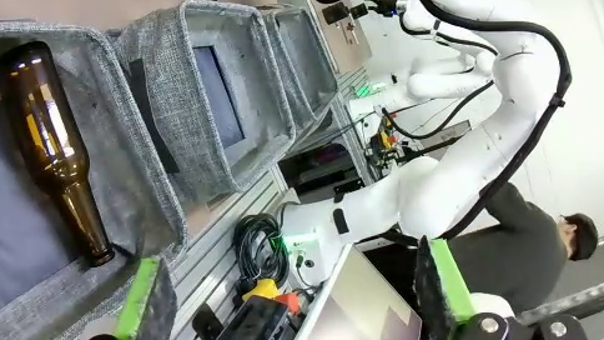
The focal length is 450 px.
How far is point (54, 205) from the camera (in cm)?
36.3
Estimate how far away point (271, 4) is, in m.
1.088
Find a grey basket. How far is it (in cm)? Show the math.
Pixel: (159, 44)
Edges: (179, 7), (248, 188)
Apparent span = sqrt((248 - 179)^2 + (188 - 7)^2) = 194 px
Real span ≈ 21.5 cm
Depth = focal length * real span / apparent span = 450 * 21.5 / 194 = 49.9 cm
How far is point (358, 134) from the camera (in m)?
2.041
